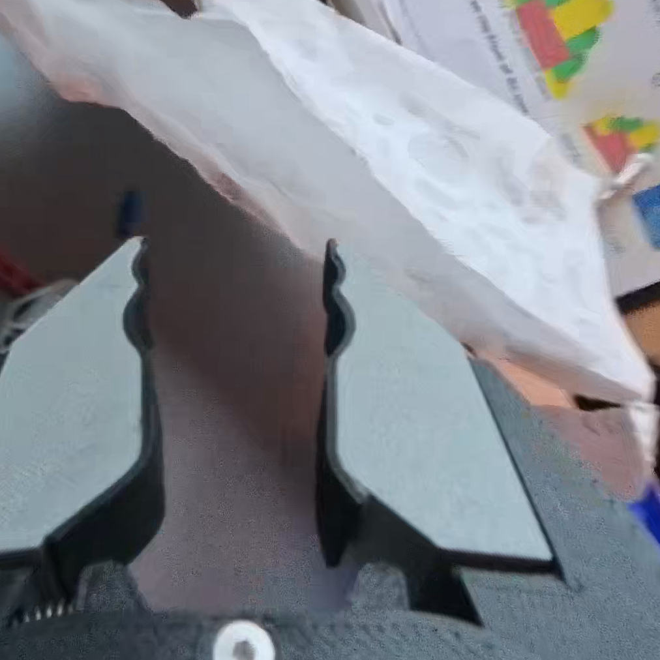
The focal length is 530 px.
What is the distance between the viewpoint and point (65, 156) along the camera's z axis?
0.635 feet

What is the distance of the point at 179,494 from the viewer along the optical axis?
0.196 meters

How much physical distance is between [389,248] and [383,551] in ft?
0.378

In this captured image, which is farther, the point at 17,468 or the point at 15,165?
the point at 15,165

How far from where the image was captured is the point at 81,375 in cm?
8.3

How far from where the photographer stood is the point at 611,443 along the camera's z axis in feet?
0.665

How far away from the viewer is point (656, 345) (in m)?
0.305

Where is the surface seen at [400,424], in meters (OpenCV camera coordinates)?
(0.010, 0.014, 0.084)

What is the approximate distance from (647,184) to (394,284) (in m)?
0.184

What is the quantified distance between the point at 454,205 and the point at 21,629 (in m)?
0.162

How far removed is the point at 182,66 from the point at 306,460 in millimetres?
180

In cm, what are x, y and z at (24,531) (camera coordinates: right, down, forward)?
(-3.7, 2.5, 6.0)

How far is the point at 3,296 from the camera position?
6.37 inches

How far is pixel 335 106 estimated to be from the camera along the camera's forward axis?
0.159 metres

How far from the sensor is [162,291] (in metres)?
0.214

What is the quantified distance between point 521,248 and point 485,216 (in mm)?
16

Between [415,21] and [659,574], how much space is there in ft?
0.936

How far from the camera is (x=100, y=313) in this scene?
9.7 centimetres

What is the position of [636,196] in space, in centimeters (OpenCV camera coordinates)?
(15.1, -6.9, 29.3)
